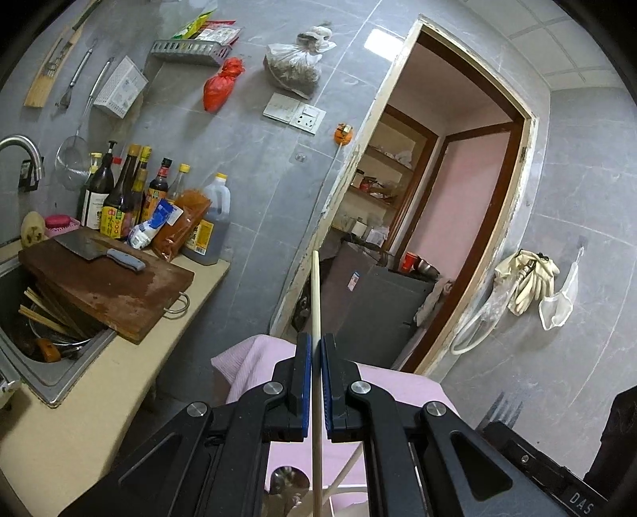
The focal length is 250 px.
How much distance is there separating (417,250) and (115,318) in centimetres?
181.8

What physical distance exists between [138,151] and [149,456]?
668 mm

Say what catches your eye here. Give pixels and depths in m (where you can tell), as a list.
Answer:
- pale wooden chopstick [315,294]
- cutting board [108,286]: 0.307 m
- pink cloth [255,358]: 0.399 m

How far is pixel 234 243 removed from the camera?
2.347 ft

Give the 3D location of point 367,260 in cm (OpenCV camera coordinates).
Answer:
(27.2, -8.5, 123.8)

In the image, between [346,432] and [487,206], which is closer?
[346,432]

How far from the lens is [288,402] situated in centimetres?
7.6

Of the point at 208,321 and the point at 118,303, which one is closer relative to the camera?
the point at 118,303

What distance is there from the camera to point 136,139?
21.54 inches

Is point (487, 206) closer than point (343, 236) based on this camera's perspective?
Yes

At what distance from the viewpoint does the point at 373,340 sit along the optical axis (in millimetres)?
1341

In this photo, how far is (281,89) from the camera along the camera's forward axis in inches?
22.13

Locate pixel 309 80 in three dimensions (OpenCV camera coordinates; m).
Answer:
(-0.013, -0.540, 0.513)

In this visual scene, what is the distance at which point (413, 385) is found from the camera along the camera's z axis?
504 millimetres

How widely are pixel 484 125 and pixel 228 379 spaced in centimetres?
201.4

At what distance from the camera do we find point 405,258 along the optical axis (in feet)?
4.446

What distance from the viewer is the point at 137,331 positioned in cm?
27.4

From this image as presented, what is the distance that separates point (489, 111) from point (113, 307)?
2183mm
